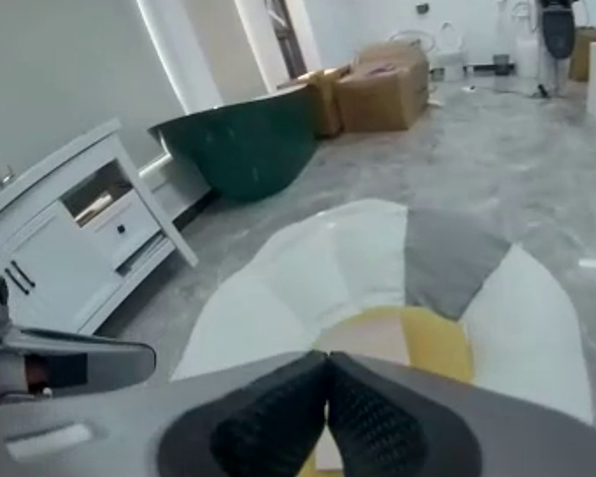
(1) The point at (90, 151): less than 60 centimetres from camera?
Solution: no
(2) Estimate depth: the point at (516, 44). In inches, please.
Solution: The point at (516, 44) sits about 91.4 inches away.
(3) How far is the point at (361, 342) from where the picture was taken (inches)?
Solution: Roughly 19.6 inches from the viewpoint.
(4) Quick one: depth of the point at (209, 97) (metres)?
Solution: That's 1.841 metres.
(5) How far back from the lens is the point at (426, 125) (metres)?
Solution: Maybe 1.872 metres.
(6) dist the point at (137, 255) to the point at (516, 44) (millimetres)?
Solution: About 4633 millimetres.
